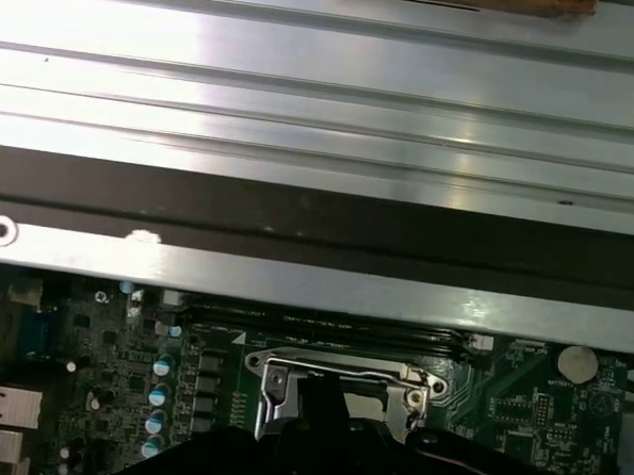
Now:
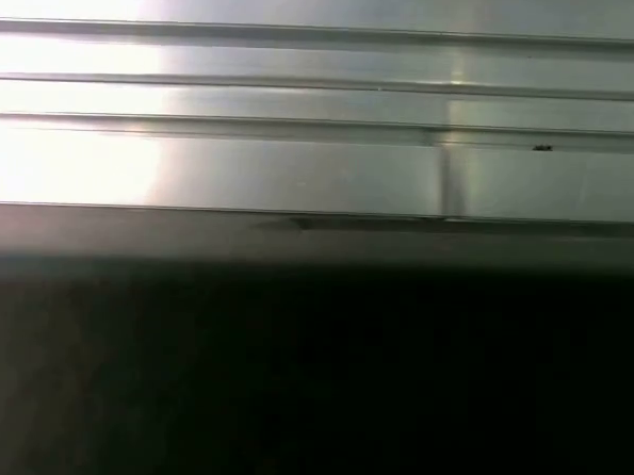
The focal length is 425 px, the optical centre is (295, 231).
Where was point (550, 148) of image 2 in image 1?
[572, 203]
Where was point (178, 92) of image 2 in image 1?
[291, 130]
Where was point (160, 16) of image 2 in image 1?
[285, 72]
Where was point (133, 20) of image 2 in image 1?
[265, 73]
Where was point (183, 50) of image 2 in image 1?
[299, 99]
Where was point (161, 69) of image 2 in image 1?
[280, 112]
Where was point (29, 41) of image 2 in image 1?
[182, 79]
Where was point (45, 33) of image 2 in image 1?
[195, 75]
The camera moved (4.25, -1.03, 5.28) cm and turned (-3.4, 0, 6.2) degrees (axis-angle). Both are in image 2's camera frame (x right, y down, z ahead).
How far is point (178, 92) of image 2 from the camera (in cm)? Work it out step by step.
Same point in image 1: (291, 130)
Lens distortion: small
With the camera's turn undone = (291, 130) rotated by (3.4, 0, -6.2) degrees = (278, 104)
Parallax in x = 278 - 178 = 100 px
Pixels from centre = 278 - 295 = -17 px
Depth = (focal length * move right - pixels from centre * move ahead) / parallax = (425 * 4.25 - (-17) * 5.28) / 100 = (1806.25 - (-89.76)) / 100 = 1896.01 / 100 = 19.0 cm
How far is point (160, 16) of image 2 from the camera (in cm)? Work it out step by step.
Same point in image 1: (285, 72)
Lens distortion: small
With the camera's turn undone = (285, 72) rotated by (3.4, 0, -6.2) degrees = (266, 45)
Parallax in x = 266 - 160 = 106 px
Pixels from centre = 266 - 295 = -29 px
Depth = (focal length * move right - pixels from centre * move ahead) / parallax = (425 * 4.25 - (-29) * 5.28) / 106 = (1806.25 - (-153.12)) / 106 = 1959.37 / 106 = 18.5 cm
